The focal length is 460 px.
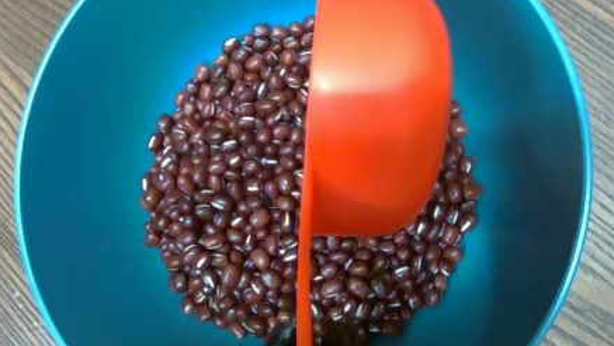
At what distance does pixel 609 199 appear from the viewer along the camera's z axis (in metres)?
0.202

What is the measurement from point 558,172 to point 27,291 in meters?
0.272

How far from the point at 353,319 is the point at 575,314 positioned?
0.109 meters

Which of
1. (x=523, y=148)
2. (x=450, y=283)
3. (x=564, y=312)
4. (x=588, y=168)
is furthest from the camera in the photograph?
(x=564, y=312)

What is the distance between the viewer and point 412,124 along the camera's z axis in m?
0.087

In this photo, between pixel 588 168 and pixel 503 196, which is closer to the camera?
pixel 588 168

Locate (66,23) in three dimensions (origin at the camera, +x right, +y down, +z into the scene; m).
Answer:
(-0.076, -0.047, 0.147)

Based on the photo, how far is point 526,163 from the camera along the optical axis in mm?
143

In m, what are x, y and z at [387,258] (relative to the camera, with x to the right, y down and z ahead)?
(0.030, 0.032, 0.169)

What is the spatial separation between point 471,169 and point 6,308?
0.855ft

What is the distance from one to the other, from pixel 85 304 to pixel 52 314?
0.034 ft

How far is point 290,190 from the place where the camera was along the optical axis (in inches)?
6.90

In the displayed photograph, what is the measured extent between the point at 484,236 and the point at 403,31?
0.099 m

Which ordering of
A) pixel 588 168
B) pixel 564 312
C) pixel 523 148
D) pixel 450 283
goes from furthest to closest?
pixel 564 312 > pixel 450 283 > pixel 523 148 > pixel 588 168

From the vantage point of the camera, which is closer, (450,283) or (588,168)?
(588,168)

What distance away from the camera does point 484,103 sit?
16.2cm

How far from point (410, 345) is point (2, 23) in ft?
0.964

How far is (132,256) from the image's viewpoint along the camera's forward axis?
0.170m

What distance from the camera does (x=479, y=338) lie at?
0.436 feet

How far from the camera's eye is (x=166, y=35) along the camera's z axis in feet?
0.575

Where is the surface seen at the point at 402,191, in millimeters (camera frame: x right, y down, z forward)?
(20, 4, 93)

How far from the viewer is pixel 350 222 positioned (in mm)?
98

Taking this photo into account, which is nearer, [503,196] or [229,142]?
[503,196]
